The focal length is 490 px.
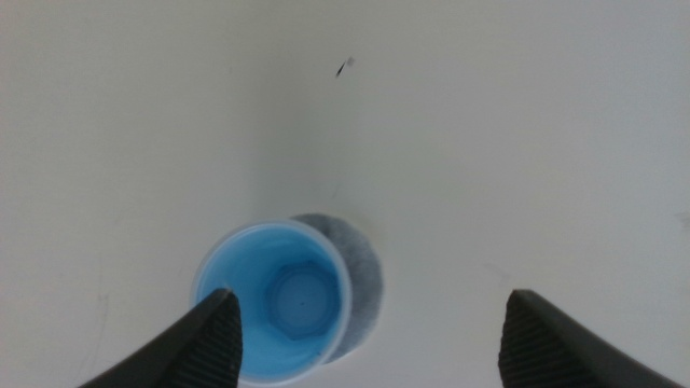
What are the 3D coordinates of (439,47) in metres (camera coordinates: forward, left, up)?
(0.302, -0.058, 0.090)

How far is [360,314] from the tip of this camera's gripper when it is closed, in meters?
0.162

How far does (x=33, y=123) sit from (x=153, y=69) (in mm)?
93

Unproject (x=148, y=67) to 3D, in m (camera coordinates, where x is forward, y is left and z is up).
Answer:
(0.332, 0.134, 0.085)

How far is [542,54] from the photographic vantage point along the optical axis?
29.2 cm

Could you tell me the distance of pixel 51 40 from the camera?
0.349 m

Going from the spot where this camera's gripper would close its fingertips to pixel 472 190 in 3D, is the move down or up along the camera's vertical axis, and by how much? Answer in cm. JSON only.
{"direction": "up", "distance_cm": 3.3}

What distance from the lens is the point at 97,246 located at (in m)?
0.314

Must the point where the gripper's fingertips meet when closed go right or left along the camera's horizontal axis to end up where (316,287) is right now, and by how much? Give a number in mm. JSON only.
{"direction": "left", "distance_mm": 23}

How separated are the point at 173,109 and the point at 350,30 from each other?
12.8cm

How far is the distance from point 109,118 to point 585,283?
31.5cm

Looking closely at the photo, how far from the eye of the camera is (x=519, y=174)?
0.923 ft

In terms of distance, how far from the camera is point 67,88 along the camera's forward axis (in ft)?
1.115

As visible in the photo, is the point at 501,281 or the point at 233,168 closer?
the point at 501,281

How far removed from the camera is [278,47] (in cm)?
32.0

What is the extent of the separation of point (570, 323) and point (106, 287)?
28.9 cm

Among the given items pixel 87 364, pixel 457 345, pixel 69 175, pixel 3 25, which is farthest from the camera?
pixel 3 25

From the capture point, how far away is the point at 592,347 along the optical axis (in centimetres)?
8.8

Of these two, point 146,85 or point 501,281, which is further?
point 146,85

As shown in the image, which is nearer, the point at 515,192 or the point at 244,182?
the point at 515,192

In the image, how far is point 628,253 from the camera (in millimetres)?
274

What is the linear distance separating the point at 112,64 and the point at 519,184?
0.915 feet

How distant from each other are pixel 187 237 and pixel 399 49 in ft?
0.584

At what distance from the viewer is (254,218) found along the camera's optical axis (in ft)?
0.988

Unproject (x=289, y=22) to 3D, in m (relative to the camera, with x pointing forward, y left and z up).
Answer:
(0.322, 0.037, 0.112)

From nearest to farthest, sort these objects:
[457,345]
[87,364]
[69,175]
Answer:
[457,345] → [87,364] → [69,175]

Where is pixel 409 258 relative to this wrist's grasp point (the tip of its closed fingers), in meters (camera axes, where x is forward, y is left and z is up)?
(0.163, -0.030, -0.006)
